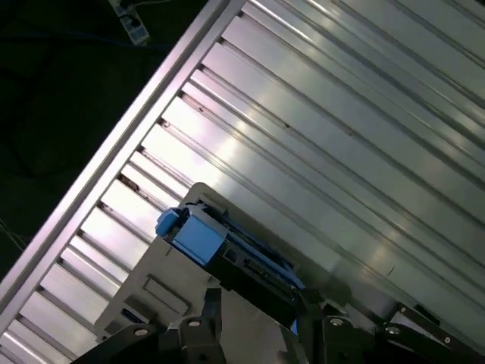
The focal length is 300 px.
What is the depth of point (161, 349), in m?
0.104
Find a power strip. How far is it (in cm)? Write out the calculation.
Location: (139, 34)
Edges: (122, 24), (138, 15)
Apparent size = sqrt((138 - 122)^2 + (24 - 15)^2) = 18 px
Physical size ≈ 7.5 cm
Depth = focal length * physical size / apparent size = 300 * 7.5 / 18 = 125.0 cm
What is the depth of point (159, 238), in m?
0.340
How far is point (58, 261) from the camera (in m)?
0.349
